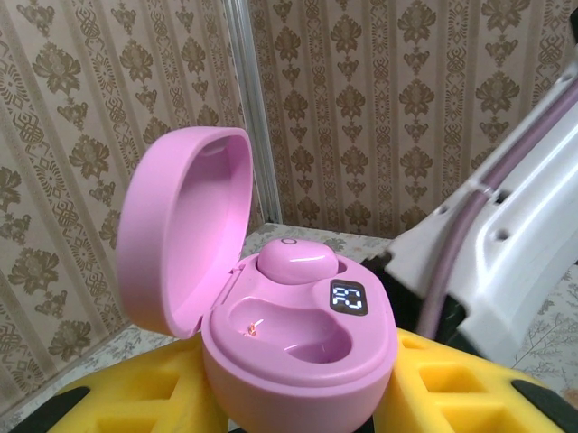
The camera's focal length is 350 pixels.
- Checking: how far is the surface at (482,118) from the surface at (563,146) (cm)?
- I get 56.8 centimetres.
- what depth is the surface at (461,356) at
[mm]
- Roughly 70 millimetres from the viewpoint.
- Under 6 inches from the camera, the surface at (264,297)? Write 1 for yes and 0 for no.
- 1
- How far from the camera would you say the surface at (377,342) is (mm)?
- Estimated at 64 millimetres.
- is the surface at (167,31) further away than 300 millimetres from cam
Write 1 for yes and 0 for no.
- 1
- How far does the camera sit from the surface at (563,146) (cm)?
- Looks like 15.7 centimetres.
